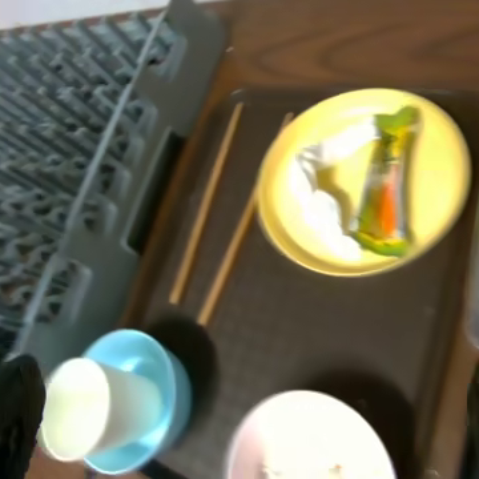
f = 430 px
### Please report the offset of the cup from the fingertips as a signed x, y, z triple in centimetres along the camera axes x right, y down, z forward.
(-11.3, 9.2, 23.9)

